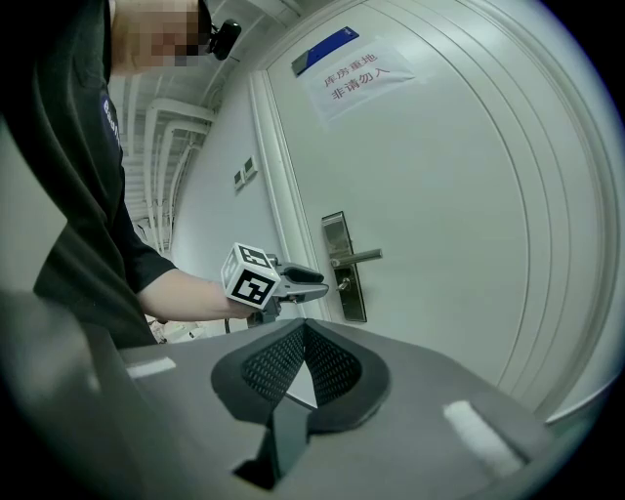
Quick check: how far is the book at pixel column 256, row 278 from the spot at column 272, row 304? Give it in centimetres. I don't see a book.
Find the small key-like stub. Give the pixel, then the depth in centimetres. column 344, row 283, 41.9cm
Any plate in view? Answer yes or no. yes
